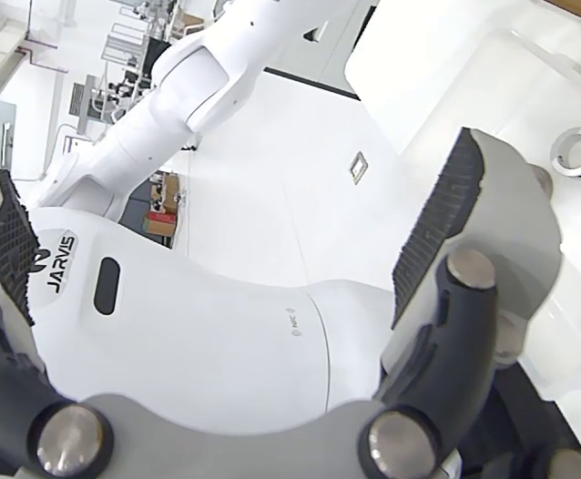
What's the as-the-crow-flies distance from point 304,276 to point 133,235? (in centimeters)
216.6cm
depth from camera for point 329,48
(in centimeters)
105.2cm
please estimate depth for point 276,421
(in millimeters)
462mm
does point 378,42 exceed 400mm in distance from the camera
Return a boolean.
true
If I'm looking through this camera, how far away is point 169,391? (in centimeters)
42.5cm
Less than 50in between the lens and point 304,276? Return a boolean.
false
